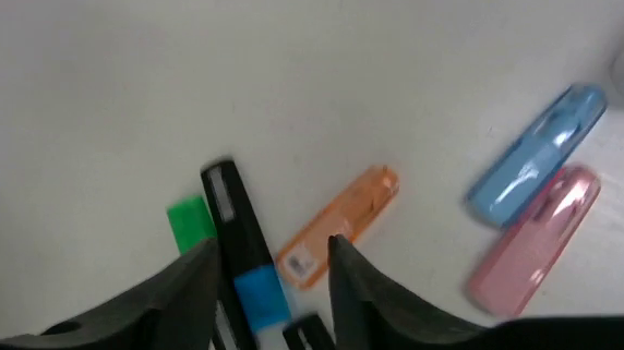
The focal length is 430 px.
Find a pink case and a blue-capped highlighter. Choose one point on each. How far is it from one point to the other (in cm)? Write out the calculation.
Pink case: pixel (520, 260), depth ≈ 21.1 cm
Blue-capped highlighter: pixel (508, 186), depth ≈ 21.7 cm
Difference across the image ≈ 3.6 cm
Depth difference = 21.7 − 21.1 = 0.6 cm
Total distance = √(difference across the image² + depth difference²) = √(3.6² + 0.6²) = 3.6 cm
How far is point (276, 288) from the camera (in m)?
0.246
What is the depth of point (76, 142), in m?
0.322
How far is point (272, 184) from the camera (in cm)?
26.9
